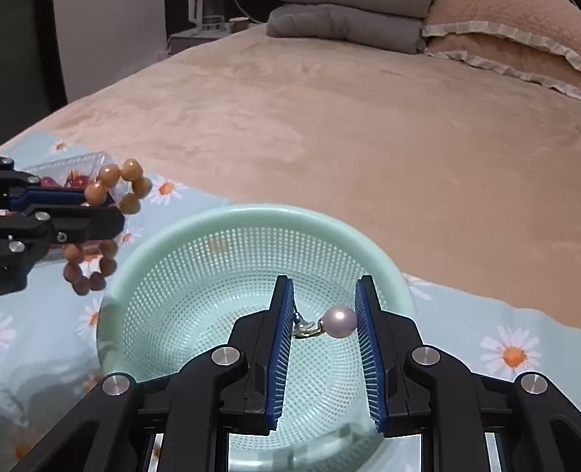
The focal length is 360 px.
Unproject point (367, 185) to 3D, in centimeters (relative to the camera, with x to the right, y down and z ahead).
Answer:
(9.9, -6.4, 45.8)

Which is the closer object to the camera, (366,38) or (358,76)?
(358,76)

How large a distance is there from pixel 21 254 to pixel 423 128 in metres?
0.62

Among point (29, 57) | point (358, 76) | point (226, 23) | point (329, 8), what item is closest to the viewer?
point (358, 76)

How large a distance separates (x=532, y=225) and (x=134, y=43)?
227.4 centimetres

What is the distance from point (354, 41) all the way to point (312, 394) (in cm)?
124.2

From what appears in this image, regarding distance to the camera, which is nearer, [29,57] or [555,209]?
[555,209]

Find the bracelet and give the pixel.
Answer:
[110,183]

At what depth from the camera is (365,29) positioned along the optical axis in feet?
3.65

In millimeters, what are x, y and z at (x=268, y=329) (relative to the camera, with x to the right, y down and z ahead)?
(-6, 25, 93)

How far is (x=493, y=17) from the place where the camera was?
3.052 feet

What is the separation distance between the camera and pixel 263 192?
1.447ft

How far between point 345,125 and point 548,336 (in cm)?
46.1

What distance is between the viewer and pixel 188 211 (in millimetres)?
409

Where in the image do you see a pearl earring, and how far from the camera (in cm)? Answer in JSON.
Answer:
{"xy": [340, 322], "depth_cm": 11.7}

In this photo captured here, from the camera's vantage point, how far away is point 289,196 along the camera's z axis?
43.8 cm

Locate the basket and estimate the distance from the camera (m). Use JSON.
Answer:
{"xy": [213, 242], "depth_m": 0.300}

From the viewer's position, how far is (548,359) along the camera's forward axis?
0.25 m

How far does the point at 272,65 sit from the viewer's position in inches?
35.18

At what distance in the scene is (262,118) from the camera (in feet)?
2.02
